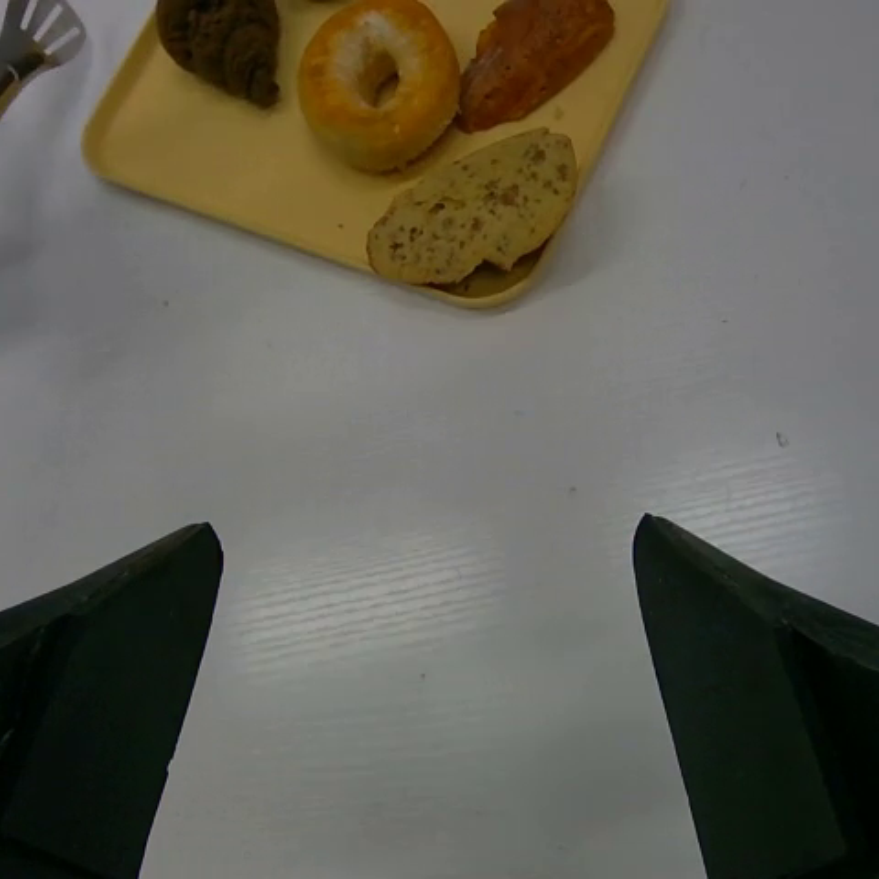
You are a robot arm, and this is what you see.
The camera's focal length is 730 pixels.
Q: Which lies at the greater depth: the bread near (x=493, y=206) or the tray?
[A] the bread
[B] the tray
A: [B]
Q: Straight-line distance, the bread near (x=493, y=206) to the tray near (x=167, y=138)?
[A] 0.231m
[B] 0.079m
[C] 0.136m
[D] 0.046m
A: [A]
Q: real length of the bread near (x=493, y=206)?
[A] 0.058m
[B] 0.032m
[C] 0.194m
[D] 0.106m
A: [D]
